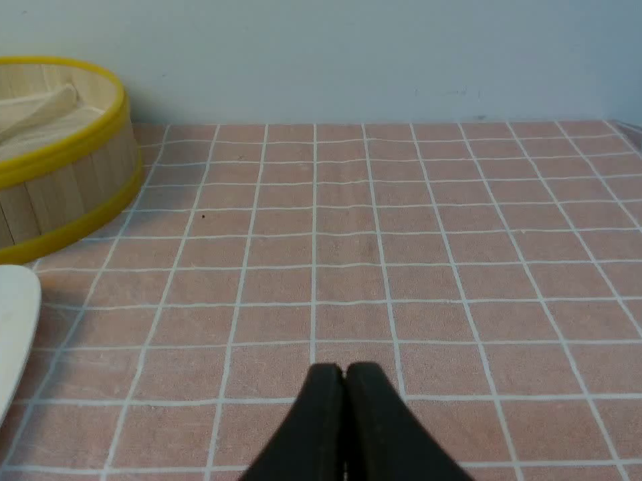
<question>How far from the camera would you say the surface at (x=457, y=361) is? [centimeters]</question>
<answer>33.7 centimeters</answer>
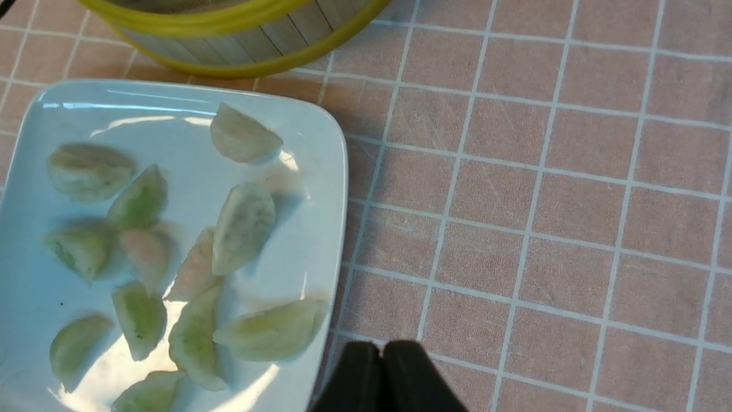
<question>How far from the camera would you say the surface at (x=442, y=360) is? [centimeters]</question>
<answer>38.3 centimeters</answer>
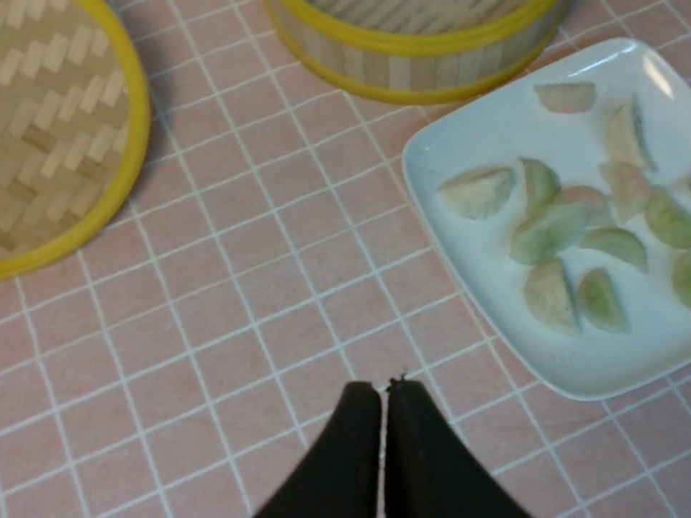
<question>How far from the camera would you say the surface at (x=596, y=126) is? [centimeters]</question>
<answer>49.9 centimeters</answer>
